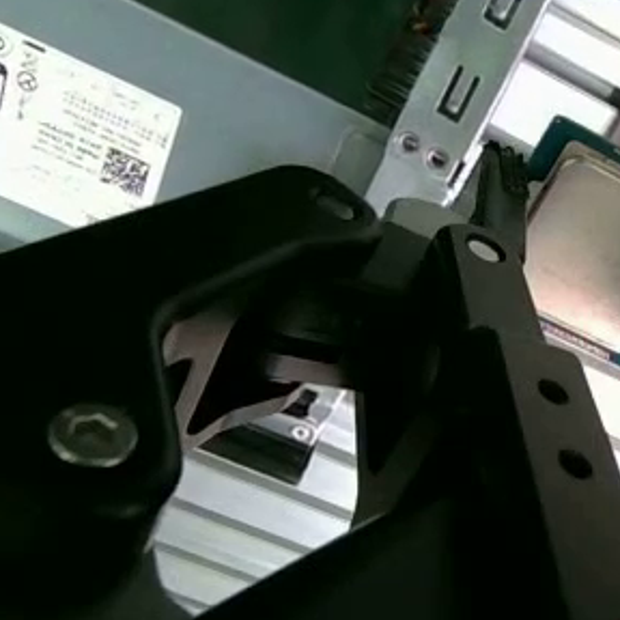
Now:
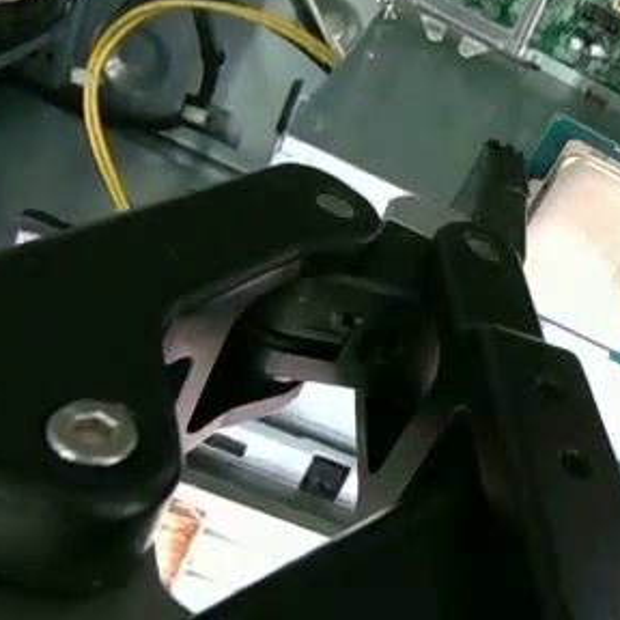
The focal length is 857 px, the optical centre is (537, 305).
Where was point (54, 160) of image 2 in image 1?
out of view
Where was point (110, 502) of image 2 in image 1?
on the gripper
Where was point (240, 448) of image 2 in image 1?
out of view
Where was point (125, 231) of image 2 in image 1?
on the gripper
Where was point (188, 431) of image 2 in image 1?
on the gripper
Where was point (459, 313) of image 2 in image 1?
on the gripper
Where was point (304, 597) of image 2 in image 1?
on the gripper
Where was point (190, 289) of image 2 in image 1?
on the gripper
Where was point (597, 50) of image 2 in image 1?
out of view
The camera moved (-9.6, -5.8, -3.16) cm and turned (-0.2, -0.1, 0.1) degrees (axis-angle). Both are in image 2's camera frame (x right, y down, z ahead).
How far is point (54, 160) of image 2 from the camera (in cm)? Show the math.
Match in image 1: out of view, so can't triangulate
Depth ≈ 31.2 cm
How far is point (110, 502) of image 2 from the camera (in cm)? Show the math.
Match in image 1: it moves with the camera, so can't triangulate
Depth ≈ 6.2 cm
